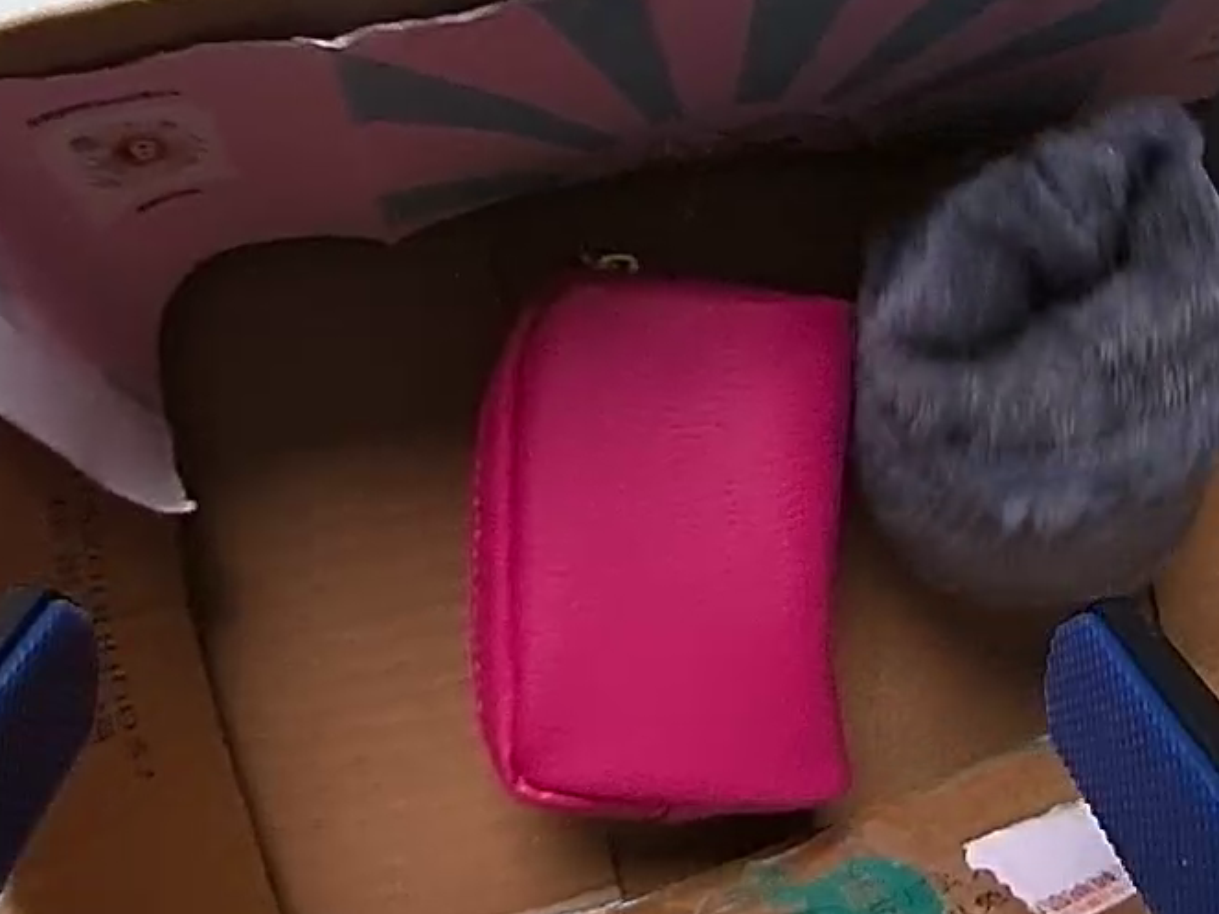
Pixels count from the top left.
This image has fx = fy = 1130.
1. Do you think the pouch is too wide for the gripper fingers if they open to 5.2 in?
No
2. Move the grey roll, not the camera: which way, horizontally, gets it centred in the image?
left
3. The pouch is where the grey roll has to end up. Which way does it move, left or right?
left
4. Which vertical direction in the image is the pouch from the grey roll? Answer up or down.
down
